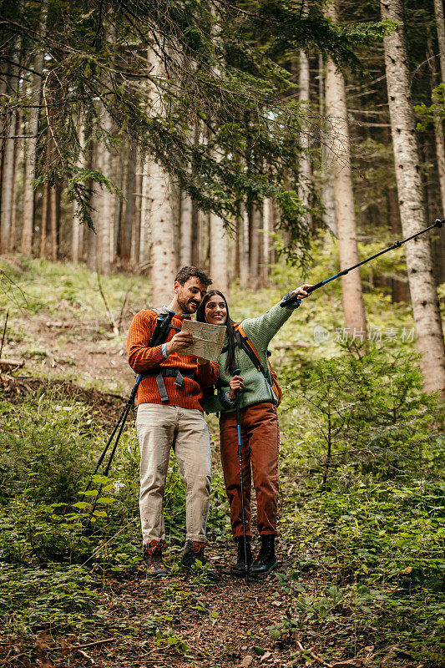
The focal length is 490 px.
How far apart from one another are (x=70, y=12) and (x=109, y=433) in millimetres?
4846

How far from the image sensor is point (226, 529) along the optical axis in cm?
518

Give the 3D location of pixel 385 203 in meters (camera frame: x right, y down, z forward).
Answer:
(7.62, -6.11, 23.06)

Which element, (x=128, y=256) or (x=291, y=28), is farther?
(x=128, y=256)

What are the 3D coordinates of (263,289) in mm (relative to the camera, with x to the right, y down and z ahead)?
(1715, -1872, 20656)

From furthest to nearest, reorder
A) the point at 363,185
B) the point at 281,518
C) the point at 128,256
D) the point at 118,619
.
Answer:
the point at 128,256, the point at 363,185, the point at 281,518, the point at 118,619

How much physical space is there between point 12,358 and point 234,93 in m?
6.39

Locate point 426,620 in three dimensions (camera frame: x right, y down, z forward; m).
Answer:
(1.20, 1.69, 2.91)

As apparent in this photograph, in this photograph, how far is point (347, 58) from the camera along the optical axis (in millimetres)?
6633

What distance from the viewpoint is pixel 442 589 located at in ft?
11.2

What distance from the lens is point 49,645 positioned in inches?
107

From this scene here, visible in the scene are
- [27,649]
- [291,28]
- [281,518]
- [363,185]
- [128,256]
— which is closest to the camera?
[27,649]

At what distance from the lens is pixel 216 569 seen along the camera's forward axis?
4.35 metres

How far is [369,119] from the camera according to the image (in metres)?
18.4

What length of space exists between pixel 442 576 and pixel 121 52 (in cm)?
725

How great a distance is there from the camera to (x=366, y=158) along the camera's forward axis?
53.4 ft

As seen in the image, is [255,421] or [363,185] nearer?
[255,421]

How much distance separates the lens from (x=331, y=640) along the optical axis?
3.02 metres

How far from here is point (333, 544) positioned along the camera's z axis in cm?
439

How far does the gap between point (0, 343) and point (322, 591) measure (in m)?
8.33

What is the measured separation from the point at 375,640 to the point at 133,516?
2.59m

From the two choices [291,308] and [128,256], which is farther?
[128,256]

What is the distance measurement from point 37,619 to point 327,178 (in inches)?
634
